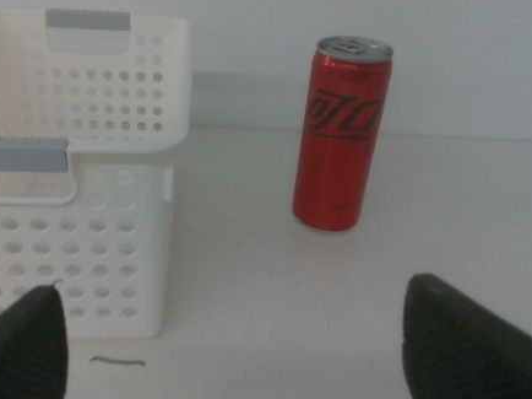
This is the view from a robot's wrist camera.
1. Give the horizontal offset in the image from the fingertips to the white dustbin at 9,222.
Close to 0.113 metres to the left.
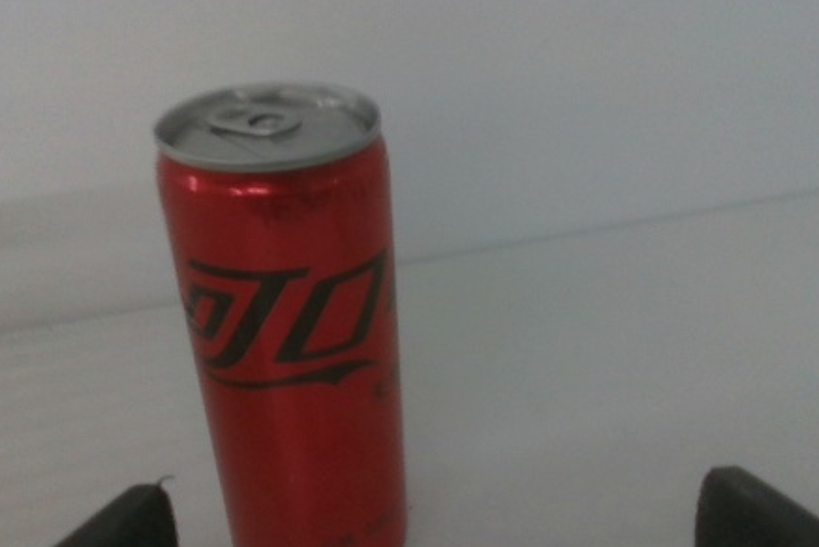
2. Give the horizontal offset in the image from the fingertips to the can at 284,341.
Close to 0.034 metres to the left.
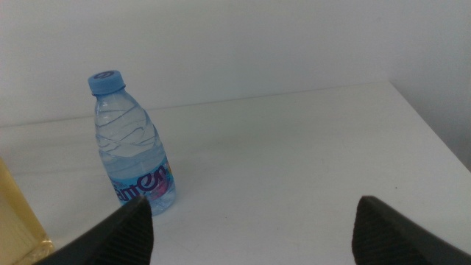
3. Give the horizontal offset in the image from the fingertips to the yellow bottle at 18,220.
Close to 0.218 metres to the left.
